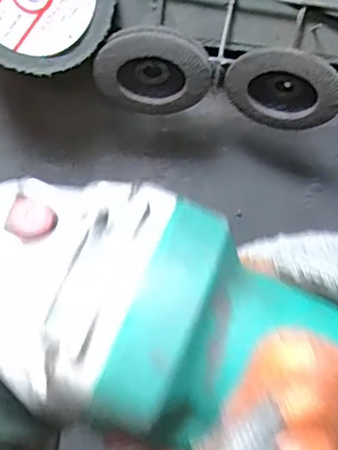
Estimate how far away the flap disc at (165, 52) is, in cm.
46.6
